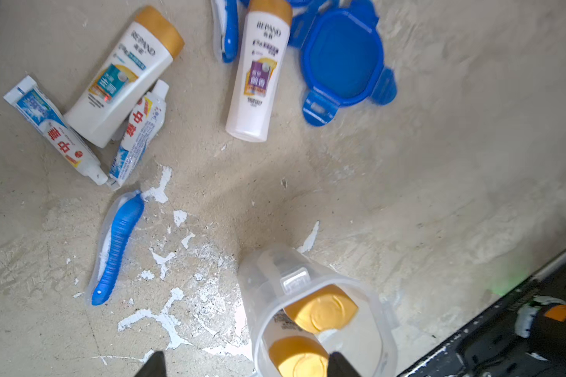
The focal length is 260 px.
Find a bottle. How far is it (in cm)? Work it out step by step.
Location: (270, 11)
Endpoints: (239, 63), (279, 71)
Apparent size = sqrt((279 - 239)**2 + (71 - 63)**2) = 41 px
Real size ~ 3.7 cm
Depth = focal length * real size / apparent size = 260 * 3.7 / 41 = 23.5 cm
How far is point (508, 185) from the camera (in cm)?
30.3
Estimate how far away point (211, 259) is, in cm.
26.5
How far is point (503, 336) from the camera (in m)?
0.309
